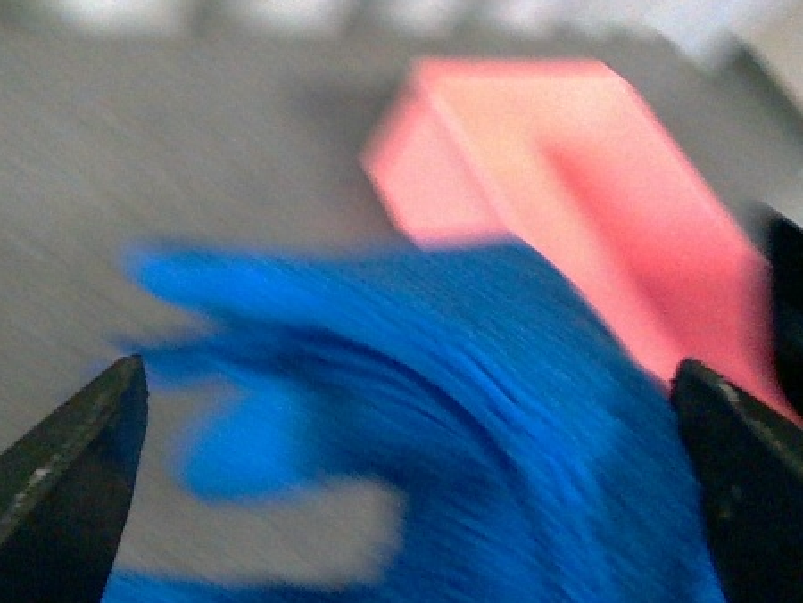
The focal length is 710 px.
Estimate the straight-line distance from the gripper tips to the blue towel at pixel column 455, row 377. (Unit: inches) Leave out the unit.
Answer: 0.3
